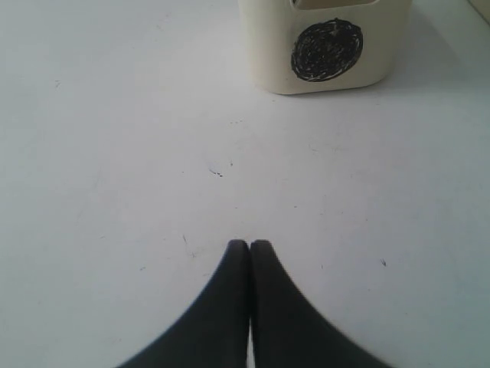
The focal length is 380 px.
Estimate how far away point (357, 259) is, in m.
0.252
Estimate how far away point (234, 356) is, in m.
0.061
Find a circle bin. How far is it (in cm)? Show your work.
Location: (325, 46)
Edges: (247, 47), (396, 47)
Size in the image = 396 - 247 = 149 px
True size: about 14.5 cm
Depth = focal length * true size / size in the image = 380 * 14.5 / 149 = 37.0 cm
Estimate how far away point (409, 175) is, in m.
0.305
